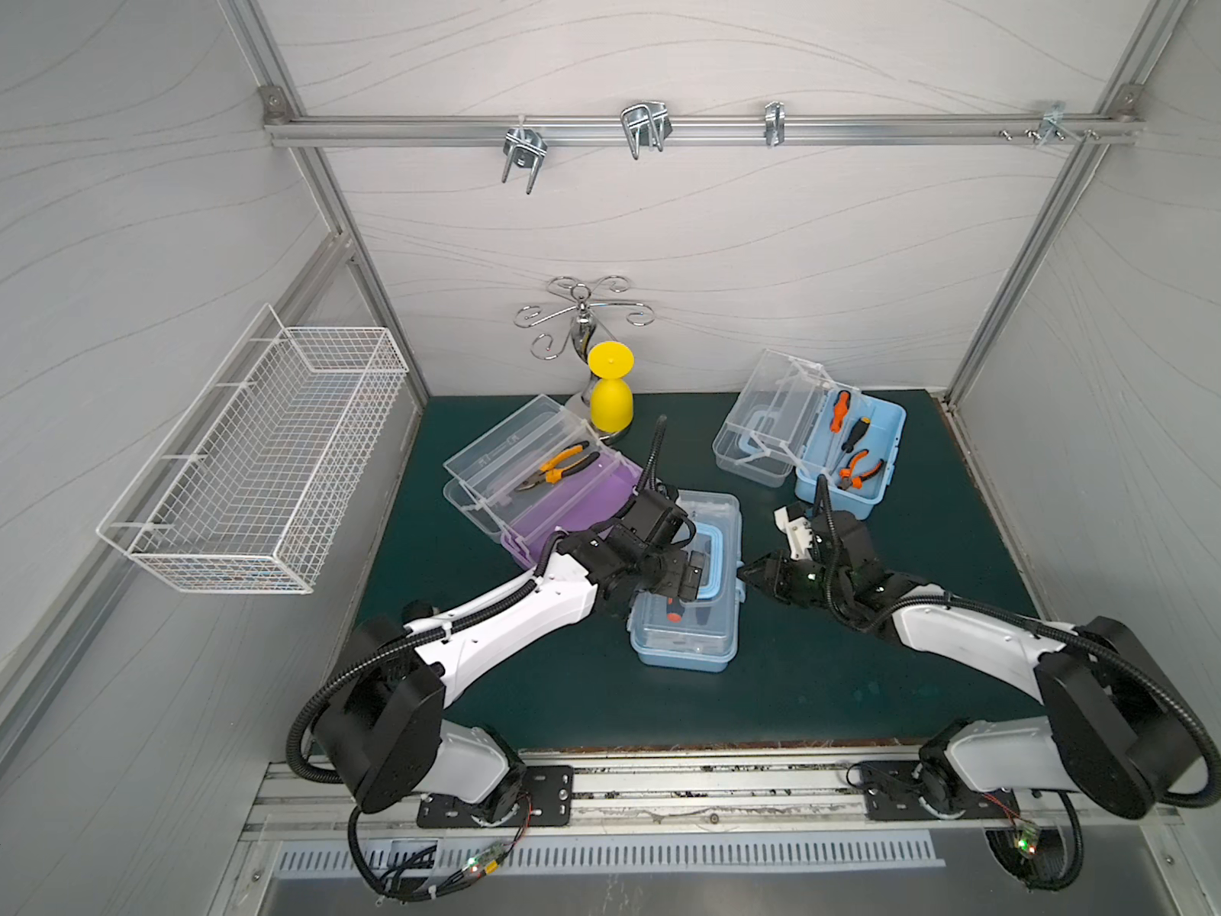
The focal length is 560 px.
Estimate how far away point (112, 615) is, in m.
0.531
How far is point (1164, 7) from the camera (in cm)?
73.1
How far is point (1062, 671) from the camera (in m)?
0.450
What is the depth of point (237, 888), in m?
0.687
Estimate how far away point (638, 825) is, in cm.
73.5
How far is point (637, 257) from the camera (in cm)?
99.7
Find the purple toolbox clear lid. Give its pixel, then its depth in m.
(529, 461), 0.988 m
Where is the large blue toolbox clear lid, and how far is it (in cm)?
(666, 632), 80.5 cm
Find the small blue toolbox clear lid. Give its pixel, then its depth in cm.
(769, 433), 103.9 cm
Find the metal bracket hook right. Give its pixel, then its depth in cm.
(1054, 117), 78.4 cm
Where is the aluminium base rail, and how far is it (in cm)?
(639, 795), 76.0 cm
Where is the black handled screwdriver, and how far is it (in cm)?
(858, 430), 116.7 cm
